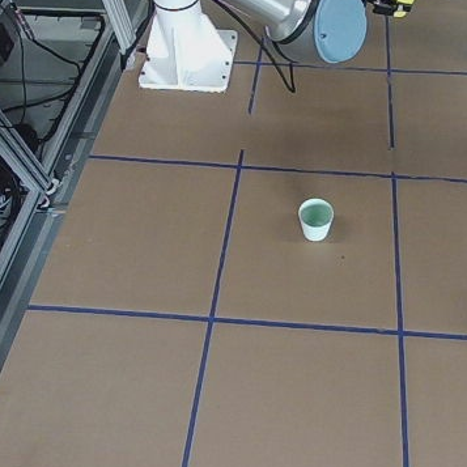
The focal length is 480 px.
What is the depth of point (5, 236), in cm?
195.6
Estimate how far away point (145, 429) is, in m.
0.905
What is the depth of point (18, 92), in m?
2.430
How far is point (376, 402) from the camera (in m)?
0.933
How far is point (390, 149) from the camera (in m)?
1.295
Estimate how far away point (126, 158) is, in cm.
126.9
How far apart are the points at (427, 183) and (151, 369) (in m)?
0.769
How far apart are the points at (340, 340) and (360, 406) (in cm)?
12.9
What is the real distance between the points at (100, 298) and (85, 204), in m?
0.258
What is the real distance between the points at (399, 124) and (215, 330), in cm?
73.6
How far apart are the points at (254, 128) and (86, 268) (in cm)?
55.2
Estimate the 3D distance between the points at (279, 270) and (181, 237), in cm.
24.8
